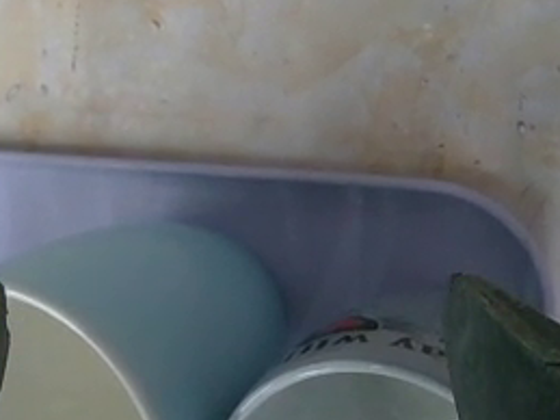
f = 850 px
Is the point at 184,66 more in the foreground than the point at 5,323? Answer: nope
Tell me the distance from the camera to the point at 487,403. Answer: approximately 0.13 m
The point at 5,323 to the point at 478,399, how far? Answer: approximately 0.08 m
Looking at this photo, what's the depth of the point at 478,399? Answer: approximately 0.13 m
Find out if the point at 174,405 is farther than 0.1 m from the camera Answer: yep
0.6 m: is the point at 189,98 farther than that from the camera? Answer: nope
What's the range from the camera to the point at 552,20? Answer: approximately 0.22 m
